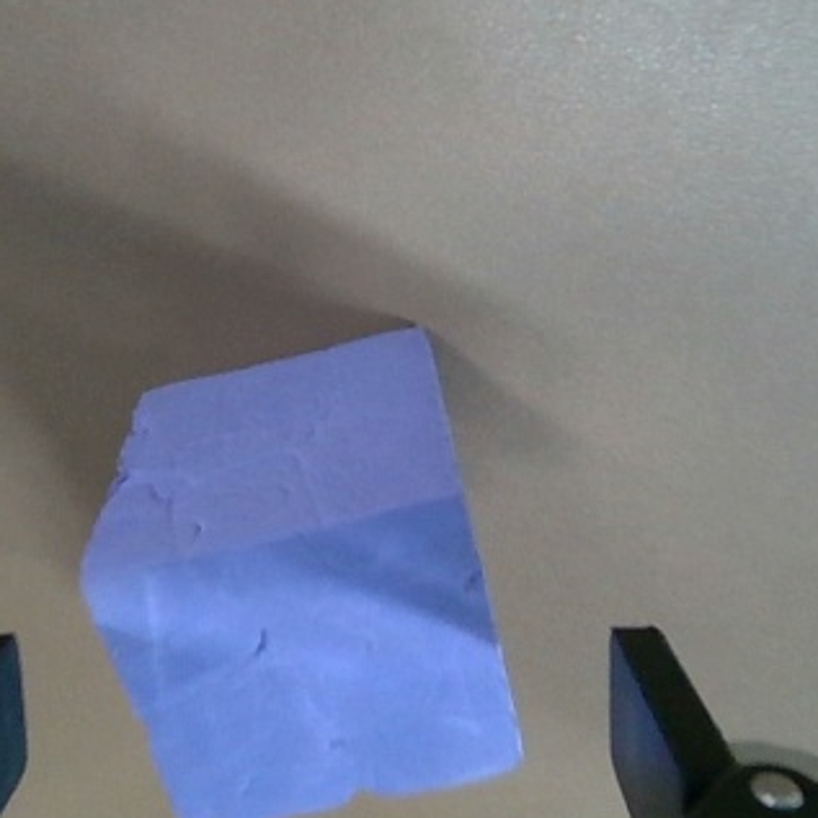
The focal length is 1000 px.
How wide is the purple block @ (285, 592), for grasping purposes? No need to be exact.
About 6 cm

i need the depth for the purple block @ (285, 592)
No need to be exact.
About 15 cm

